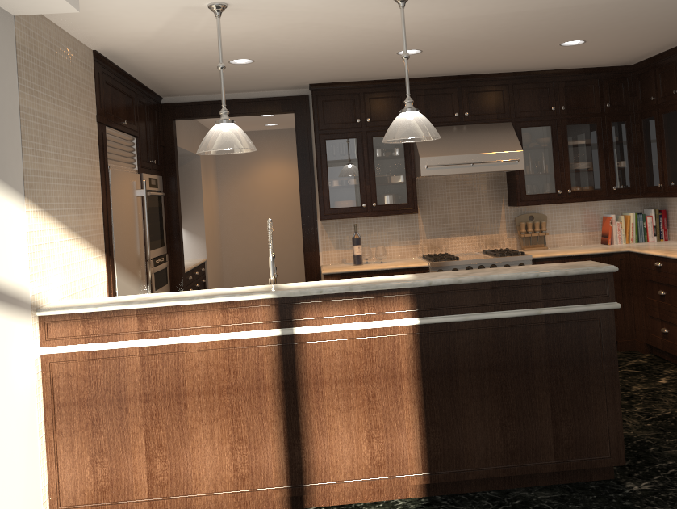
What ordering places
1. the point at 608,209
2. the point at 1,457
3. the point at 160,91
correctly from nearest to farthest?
the point at 1,457, the point at 160,91, the point at 608,209

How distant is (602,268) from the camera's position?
141 inches

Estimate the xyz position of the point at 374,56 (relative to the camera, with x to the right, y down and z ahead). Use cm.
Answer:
(28, -151, 532)

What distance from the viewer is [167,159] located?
22.0 feet

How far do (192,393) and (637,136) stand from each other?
4.97 m

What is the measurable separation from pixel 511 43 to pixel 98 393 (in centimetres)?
369

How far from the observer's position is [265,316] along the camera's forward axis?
11.6 feet

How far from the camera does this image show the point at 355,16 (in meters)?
4.10

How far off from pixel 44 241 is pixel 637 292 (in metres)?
4.90

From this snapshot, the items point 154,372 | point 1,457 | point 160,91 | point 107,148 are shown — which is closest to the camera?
point 1,457

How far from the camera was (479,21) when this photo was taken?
14.5 ft

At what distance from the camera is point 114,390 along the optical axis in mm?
3537

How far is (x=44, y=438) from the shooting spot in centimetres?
352

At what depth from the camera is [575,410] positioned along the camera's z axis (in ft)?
12.0

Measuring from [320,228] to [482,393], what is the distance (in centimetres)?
345

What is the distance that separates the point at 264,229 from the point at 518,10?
659cm

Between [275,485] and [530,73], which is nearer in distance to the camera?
[275,485]

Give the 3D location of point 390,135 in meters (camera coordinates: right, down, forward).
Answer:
(0.27, -0.62, 3.69)

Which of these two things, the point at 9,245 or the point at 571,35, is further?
the point at 571,35

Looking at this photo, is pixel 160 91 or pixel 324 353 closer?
pixel 324 353

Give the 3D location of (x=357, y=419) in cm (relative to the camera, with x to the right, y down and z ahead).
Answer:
(9, 81, 360)

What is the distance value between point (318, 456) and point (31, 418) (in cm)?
135

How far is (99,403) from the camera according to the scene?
3.54 meters
